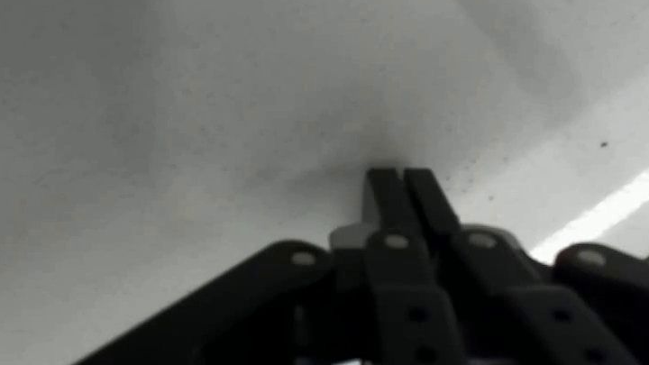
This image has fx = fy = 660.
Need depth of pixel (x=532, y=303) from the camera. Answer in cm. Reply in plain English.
Pixel (x=532, y=303) sits about 10.4 cm away.
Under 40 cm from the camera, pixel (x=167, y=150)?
Yes
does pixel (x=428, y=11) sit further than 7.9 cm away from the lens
Yes
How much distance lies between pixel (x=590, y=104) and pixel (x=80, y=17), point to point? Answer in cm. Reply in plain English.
Around 13.1 cm, point to point.
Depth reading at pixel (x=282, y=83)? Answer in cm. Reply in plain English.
I'd say 16.4 cm.
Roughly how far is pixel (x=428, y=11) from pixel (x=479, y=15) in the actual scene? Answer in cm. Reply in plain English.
Somewhere around 1.3 cm.
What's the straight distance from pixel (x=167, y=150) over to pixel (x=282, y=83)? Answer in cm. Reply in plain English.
The distance is about 3.3 cm.
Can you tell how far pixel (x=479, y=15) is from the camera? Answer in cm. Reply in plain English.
Roughly 16.7 cm from the viewpoint.
